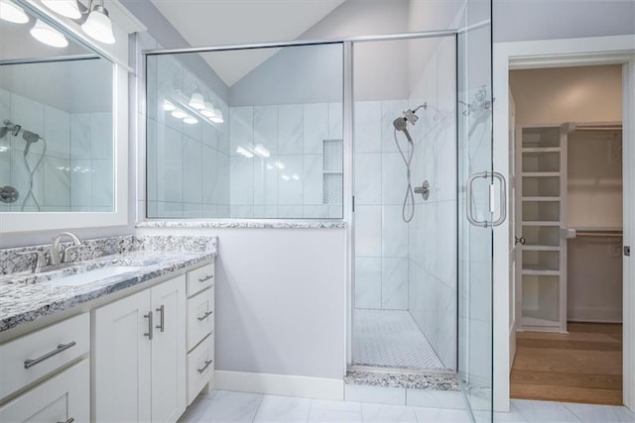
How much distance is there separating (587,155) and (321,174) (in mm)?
3085

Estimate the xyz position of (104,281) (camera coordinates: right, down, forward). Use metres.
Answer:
(-0.74, 0.25, 1.07)

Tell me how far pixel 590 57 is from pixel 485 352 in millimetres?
1741

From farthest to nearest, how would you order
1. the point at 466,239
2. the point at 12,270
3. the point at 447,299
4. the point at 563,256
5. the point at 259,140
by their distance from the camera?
the point at 563,256 → the point at 259,140 → the point at 447,299 → the point at 466,239 → the point at 12,270

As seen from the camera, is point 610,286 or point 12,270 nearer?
point 12,270

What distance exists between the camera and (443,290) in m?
2.11

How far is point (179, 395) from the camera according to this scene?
1.48 metres

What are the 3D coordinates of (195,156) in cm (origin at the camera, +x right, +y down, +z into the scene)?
(-99, -45, 250)

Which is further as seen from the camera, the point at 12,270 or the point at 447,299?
the point at 447,299

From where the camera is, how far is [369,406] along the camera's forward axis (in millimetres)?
1740

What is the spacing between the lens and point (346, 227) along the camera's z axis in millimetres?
1819

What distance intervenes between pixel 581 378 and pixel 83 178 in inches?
132

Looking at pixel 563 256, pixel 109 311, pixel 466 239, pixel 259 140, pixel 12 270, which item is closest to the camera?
pixel 109 311

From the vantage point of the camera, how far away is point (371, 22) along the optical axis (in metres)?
3.31

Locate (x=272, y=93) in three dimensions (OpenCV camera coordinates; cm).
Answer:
(-36, -94, 244)

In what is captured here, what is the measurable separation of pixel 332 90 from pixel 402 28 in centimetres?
189

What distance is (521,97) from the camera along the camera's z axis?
3.18 metres

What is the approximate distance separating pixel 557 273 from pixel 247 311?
9.84 feet

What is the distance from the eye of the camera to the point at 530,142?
3.05 meters

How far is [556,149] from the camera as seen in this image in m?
2.98

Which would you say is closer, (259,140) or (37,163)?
(37,163)

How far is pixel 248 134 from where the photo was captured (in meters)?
2.50

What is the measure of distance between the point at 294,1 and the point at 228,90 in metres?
1.10
